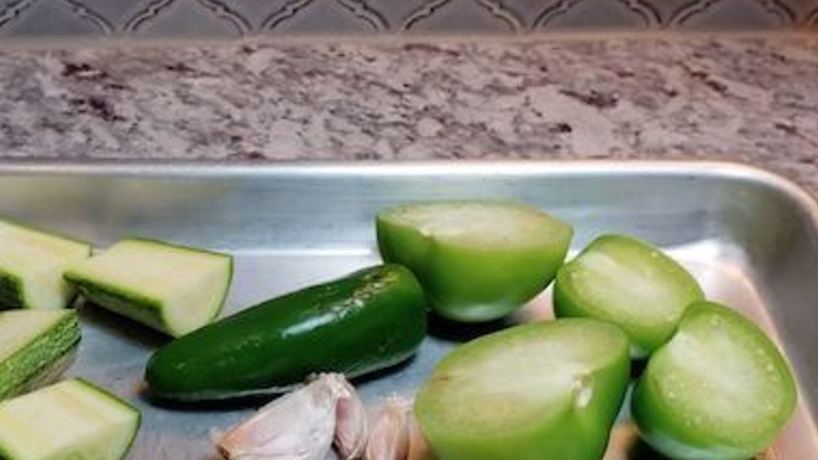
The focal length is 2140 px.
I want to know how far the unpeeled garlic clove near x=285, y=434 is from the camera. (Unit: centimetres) 63.1
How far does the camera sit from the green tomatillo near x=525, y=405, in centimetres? 59.5
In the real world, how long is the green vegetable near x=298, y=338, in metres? 0.086
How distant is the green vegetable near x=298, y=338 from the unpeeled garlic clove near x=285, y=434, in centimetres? 3.1
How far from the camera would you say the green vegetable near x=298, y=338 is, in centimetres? 64.3
